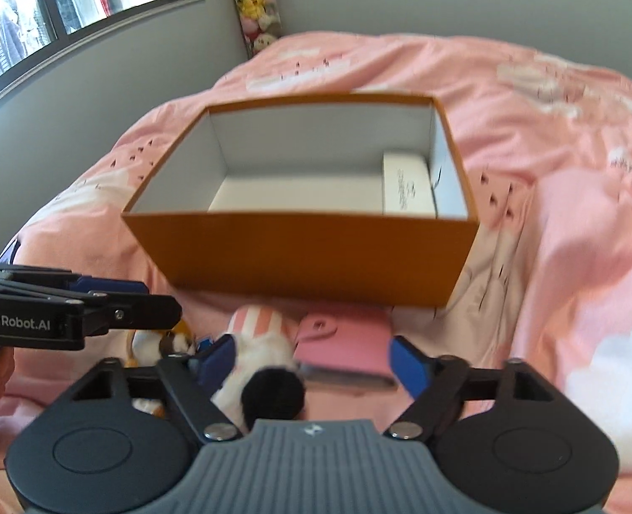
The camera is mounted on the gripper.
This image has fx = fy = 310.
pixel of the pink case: (344, 348)
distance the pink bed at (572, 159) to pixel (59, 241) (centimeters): 68.8
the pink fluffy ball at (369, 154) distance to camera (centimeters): no pink fluffy ball in view
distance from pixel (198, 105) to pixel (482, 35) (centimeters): 175.1
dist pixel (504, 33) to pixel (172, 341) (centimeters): 208.9
